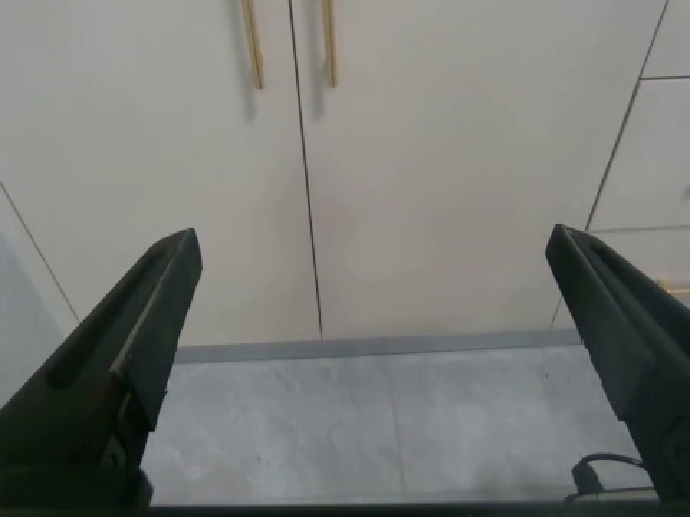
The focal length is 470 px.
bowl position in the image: bowl not visible
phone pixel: phone not found
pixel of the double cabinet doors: (301, 171)
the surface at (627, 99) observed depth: 582 millimeters
